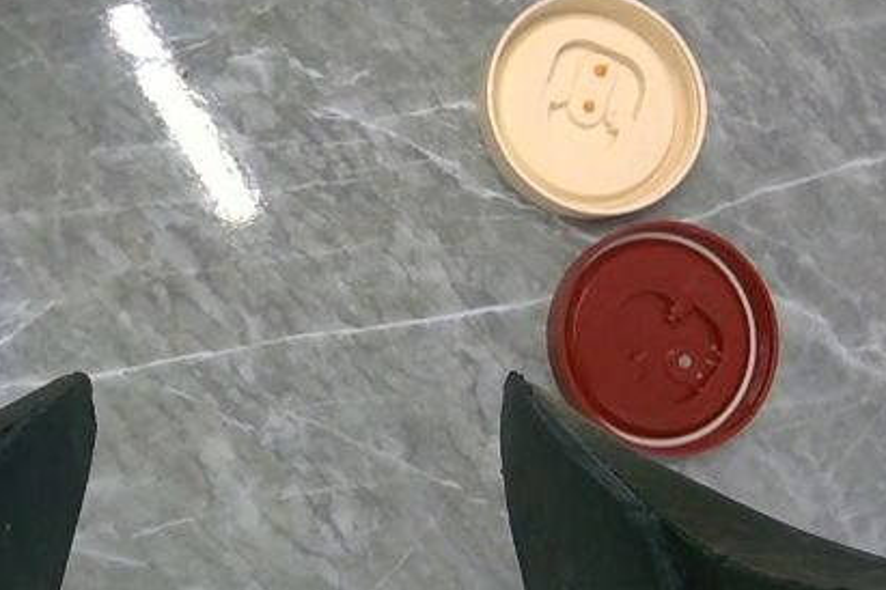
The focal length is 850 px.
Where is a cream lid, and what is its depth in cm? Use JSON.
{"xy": [596, 102], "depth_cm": 44.1}
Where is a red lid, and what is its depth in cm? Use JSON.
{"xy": [662, 334], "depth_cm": 43.5}
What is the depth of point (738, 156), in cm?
45.5
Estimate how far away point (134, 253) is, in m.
0.41
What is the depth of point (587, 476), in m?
0.10
